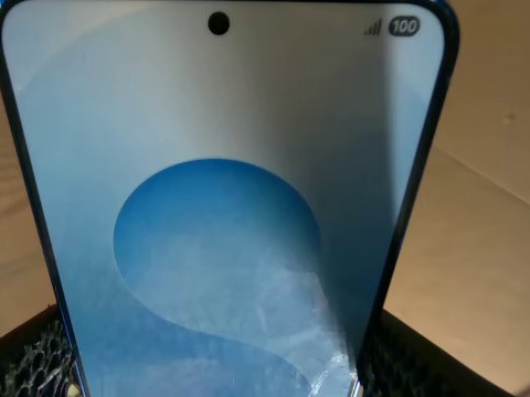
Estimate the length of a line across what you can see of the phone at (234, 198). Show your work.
Physical size ≈ 7.6 cm
Opposite edges: (30, 198), (413, 198)
Apparent size = 413 − 30 = 383 px
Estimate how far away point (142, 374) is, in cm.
8.9
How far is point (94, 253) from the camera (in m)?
0.076
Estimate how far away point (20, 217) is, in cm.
24.4
